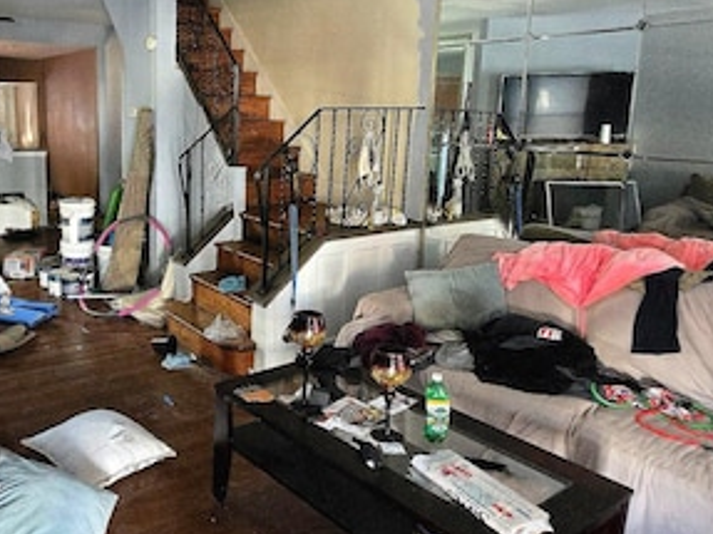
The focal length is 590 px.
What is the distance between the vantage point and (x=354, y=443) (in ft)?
6.75

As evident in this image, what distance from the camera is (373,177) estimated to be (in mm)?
4136

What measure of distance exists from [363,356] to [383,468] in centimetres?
75

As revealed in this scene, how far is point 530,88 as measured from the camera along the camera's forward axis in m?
3.68

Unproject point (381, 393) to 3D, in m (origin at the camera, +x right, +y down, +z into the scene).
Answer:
(0.06, 0.48, 2.49)

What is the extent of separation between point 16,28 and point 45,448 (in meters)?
5.55

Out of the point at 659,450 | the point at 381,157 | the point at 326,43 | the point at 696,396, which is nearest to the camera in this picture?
the point at 659,450

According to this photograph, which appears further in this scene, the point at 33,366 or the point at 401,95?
the point at 401,95

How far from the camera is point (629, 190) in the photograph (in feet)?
11.1

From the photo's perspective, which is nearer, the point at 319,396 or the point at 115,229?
the point at 319,396

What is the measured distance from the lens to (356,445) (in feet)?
6.69

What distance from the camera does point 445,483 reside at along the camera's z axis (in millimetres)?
1849

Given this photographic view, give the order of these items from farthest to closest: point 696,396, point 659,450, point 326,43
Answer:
point 326,43
point 696,396
point 659,450

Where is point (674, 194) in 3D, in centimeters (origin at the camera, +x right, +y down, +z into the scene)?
(144, -38, 327)

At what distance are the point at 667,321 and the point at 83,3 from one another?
5.43 metres

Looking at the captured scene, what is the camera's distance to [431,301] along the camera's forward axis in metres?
3.10

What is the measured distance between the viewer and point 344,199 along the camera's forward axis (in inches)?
167

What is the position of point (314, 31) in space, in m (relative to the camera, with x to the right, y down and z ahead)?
(-0.42, -2.16, 5.28)

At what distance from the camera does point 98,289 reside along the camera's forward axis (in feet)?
15.9

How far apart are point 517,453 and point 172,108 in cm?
365

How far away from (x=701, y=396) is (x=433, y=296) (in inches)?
41.4

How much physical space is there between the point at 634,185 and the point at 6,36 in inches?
247
